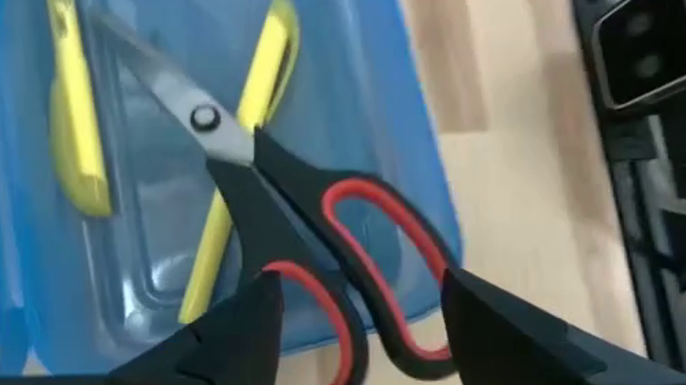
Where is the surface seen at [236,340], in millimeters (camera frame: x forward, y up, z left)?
(68, -23, 17)

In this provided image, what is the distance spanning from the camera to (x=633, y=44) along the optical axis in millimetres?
192

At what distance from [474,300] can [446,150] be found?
11.9 centimetres

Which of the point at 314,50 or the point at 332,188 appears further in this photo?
the point at 314,50

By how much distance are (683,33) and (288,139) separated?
6.09 inches

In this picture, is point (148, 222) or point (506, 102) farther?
point (506, 102)

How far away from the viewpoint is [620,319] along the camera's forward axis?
195 millimetres

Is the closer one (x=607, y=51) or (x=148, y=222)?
(x=148, y=222)

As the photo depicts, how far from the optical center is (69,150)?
159mm

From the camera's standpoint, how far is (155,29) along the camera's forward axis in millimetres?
189

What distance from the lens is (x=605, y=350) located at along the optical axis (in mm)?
66

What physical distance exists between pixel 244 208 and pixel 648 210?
7.08 inches

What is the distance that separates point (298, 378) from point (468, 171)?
113mm

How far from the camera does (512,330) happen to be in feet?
0.244

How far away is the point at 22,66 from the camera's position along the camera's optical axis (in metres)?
0.172

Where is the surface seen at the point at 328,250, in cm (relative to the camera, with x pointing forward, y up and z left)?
(13.9, -1.8, 0.5)

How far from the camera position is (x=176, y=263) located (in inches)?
6.63

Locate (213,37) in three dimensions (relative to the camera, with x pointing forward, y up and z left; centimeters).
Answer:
(19.3, 6.7, 5.7)

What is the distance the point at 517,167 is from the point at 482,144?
1.9 centimetres

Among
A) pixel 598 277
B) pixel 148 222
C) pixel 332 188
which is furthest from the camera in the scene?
pixel 598 277

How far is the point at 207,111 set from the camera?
0.158 m

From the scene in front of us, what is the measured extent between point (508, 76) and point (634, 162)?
68 millimetres

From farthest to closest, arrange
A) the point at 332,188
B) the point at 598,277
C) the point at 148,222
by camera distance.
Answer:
1. the point at 598,277
2. the point at 148,222
3. the point at 332,188
